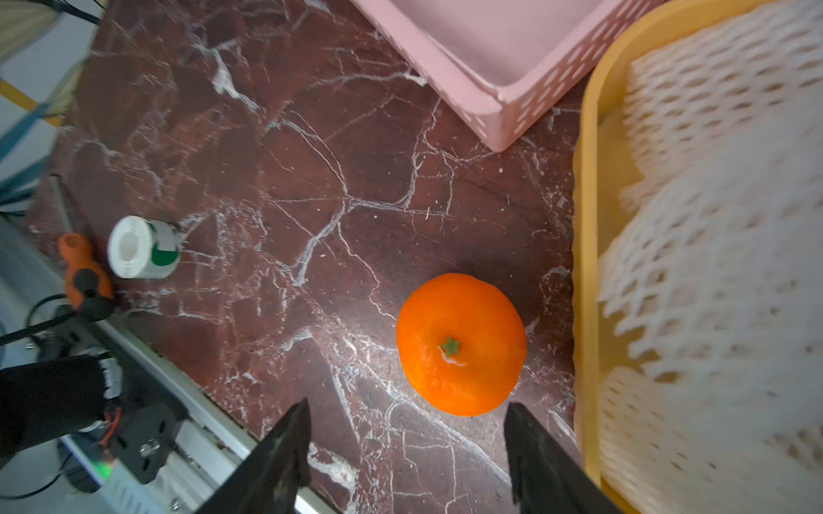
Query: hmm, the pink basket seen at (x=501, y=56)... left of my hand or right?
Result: Right.
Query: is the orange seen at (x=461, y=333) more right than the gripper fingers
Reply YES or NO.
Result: YES.
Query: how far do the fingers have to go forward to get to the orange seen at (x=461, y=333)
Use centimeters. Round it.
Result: Roughly 6 centimeters.
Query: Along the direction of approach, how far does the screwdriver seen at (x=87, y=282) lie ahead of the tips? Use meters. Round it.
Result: Roughly 0.17 meters.
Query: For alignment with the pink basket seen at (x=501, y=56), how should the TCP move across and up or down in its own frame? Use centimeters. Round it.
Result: Right: 7 centimeters, up: 11 centimeters.
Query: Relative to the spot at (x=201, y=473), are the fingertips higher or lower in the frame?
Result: Higher.
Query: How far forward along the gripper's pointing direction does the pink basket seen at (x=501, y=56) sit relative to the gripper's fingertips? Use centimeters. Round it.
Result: Roughly 18 centimeters.
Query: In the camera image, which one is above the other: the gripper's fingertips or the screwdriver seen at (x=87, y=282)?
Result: The screwdriver seen at (x=87, y=282).
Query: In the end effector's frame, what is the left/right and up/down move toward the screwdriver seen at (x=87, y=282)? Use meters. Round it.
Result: Left: 0.31 meters, down: 0.06 meters.
